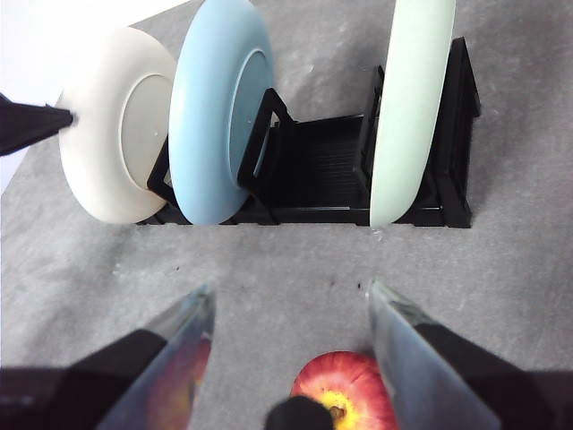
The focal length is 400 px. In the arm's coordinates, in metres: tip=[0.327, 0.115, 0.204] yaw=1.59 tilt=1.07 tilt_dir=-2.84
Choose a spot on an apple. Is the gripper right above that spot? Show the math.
Apple: pixel (341, 380)
Where the gripper would land: (420, 404)
Offset right in the image ≈ -0.032 m
Offset up in the image ≈ 0.005 m
Image right, in the arm's axes = (cos(yaw), sin(yaw)) = (cos(1.59), sin(1.59)) = (-0.019, 1.000)
Image up, in the arm's axes = (-sin(yaw), cos(yaw)) = (-1.000, -0.019)
Move = offset right · image right + offset up · image up = -0.032 · (-0.019, 1.000) + 0.005 · (-1.000, -0.019) = (-0.004, -0.032) m
New position = tip + move = (0.327, 0.115) + (-0.004, -0.032) = (0.323, 0.083) m
Distance to move = √((-0.004)² + (-0.032)²) = 0.032 m
Lined up (within 0.02 m)? 0.032 ≥ 0.02, so no
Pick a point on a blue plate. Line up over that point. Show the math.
Blue plate: pixel (224, 75)
Where the gripper would land: (420, 404)
Offset right in the image ≈ -0.063 m
Offset up in the image ≈ 0.183 m
Image right, in the arm's axes = (cos(yaw), sin(yaw)) = (cos(1.59), sin(1.59)) = (-0.019, 1.000)
Image up, in the arm's axes = (-sin(yaw), cos(yaw)) = (-1.000, -0.019)
Move = offset right · image right + offset up · image up = -0.063 · (-0.019, 1.000) + 0.183 · (-1.000, -0.019) = (-0.182, -0.066) m
New position = tip + move = (0.327, 0.115) + (-0.182, -0.066) = (0.145, 0.049) m
Distance to move = √((-0.182)² + (-0.066)²) = 0.194 m
Lined up before the move (within 0.02 m)? 0.194 ≥ 0.02, so no
